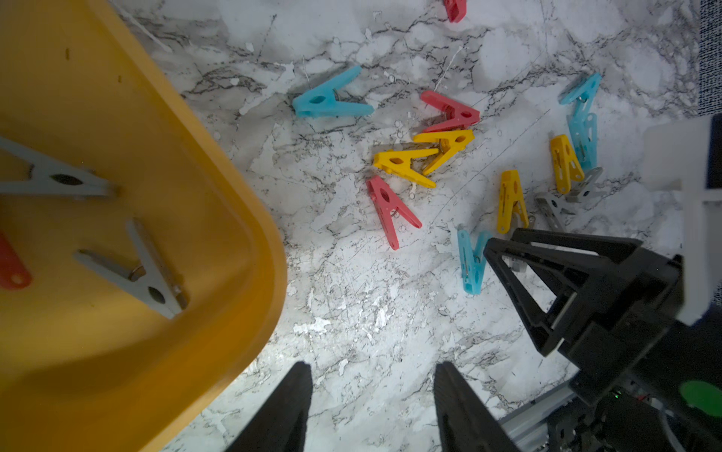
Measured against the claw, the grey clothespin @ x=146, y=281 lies left.
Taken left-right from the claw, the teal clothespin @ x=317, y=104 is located three centimetres left.
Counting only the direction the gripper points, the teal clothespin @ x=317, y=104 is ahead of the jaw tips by twelve centimetres.
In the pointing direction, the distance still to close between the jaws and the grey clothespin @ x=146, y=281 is five centimetres.
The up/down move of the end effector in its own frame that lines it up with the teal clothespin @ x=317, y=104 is eight centimetres up.
